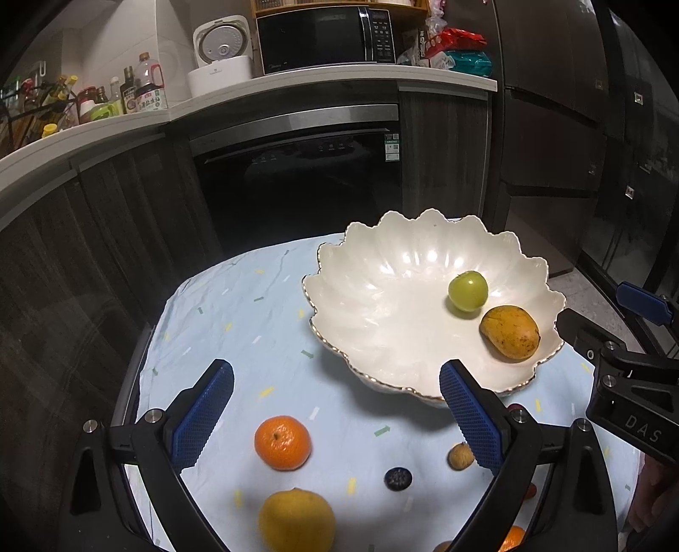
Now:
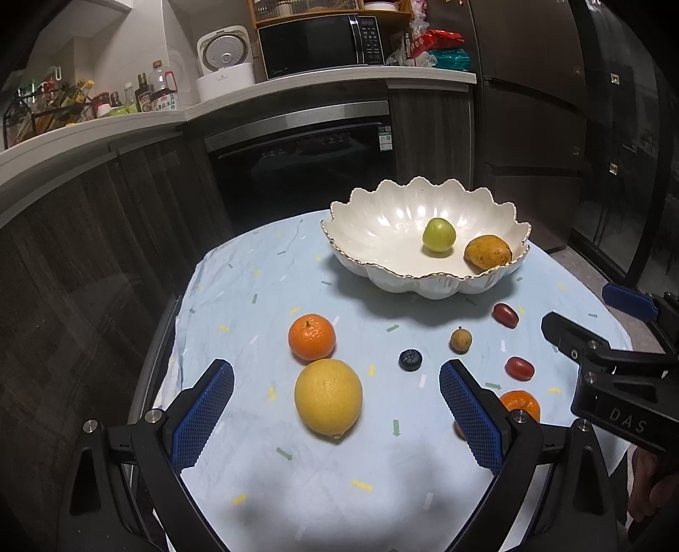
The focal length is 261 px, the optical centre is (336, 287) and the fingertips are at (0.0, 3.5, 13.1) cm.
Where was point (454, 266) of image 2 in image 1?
[467, 337]
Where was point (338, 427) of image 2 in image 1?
out of view
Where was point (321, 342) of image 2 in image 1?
[291, 457]
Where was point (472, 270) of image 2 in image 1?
[489, 350]
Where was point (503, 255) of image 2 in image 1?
[530, 343]
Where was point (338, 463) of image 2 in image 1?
out of view
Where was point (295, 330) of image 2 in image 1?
[261, 437]
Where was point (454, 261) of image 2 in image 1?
[469, 330]
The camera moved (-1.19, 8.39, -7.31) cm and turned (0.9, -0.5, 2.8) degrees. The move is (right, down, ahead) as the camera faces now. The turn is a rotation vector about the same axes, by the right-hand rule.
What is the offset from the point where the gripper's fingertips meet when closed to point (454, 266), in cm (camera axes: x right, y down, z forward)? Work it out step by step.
Match in image 1: (467, 337)
Lens distortion: too large to triangulate
Depth ≈ 32.2 cm
Right of the camera ≈ 15.7 cm
Down from the camera ≈ -2.9 cm
From the fingertips = (right, down, depth) - fingertips = (15.7, -2.9, 32.2) - (0.0, 3.5, 13.1) = (15.7, -6.4, 19.1) cm
Would closing now pinch that exact spot? no
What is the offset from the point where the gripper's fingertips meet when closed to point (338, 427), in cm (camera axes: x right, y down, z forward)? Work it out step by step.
Match in image 1: out of view, so can't triangulate
Depth ≈ 16.9 cm
Right of the camera ≈ 0.1 cm
Down from the camera ≈ 10.1 cm
From the fingertips = (right, down, depth) - fingertips = (0.1, 10.1, 16.9) - (0.0, 3.5, 13.1) = (0.1, 6.6, 3.8) cm
Would closing now pinch that exact spot? no
